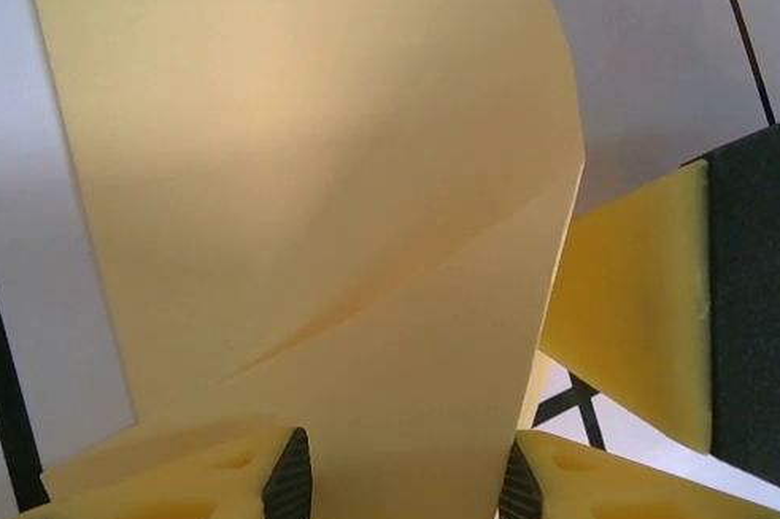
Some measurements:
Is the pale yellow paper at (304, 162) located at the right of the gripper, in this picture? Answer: No.
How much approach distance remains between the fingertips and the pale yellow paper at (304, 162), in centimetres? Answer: Approximately 3.8 centimetres.
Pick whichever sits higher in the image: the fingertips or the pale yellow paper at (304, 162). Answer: The pale yellow paper at (304, 162).
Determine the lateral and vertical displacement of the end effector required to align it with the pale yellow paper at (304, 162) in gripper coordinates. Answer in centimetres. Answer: Left: 1.8 centimetres / up: 3.3 centimetres.
